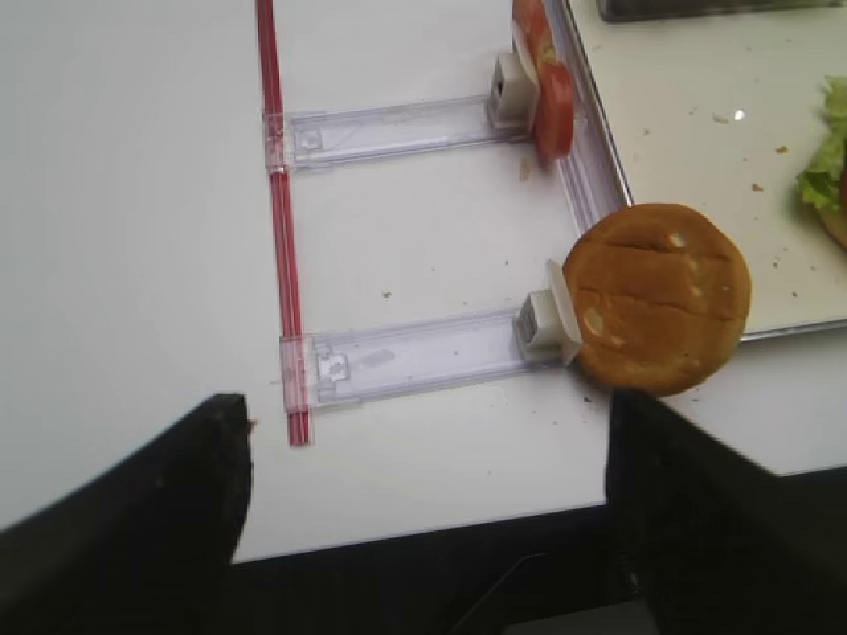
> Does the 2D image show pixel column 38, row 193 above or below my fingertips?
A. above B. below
A.
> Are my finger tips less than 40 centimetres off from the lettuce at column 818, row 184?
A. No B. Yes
B.
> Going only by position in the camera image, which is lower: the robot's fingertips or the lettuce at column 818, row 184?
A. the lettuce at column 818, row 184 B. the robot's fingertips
B.
